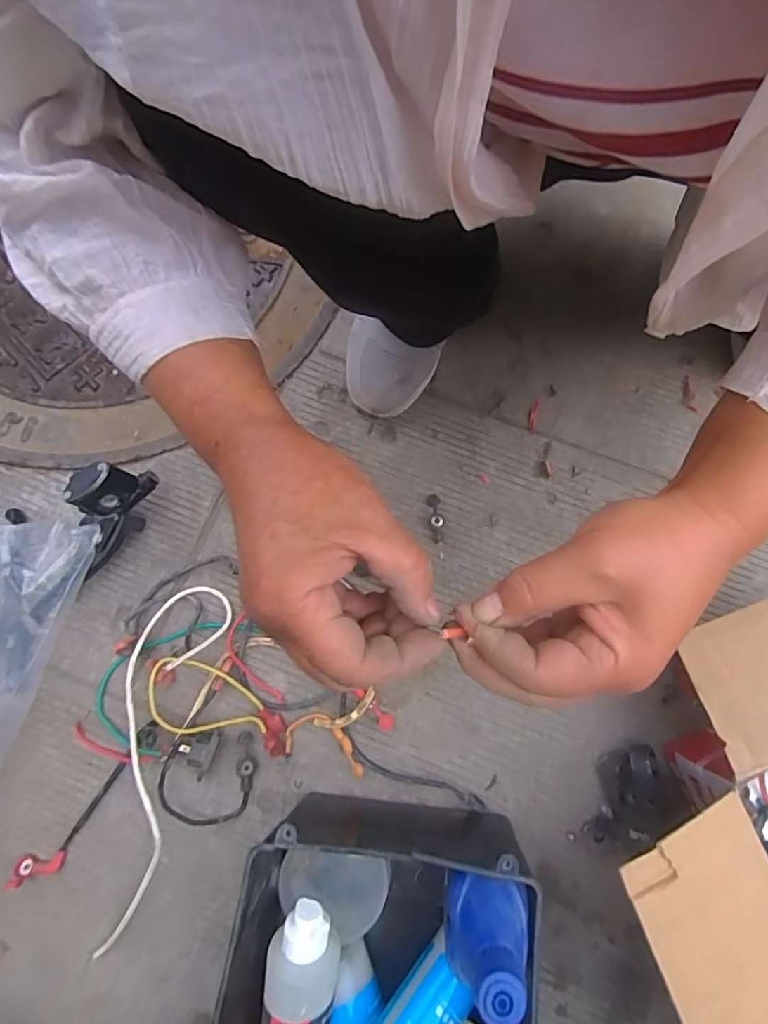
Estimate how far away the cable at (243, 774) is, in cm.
46.2
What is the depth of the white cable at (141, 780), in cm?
45.6
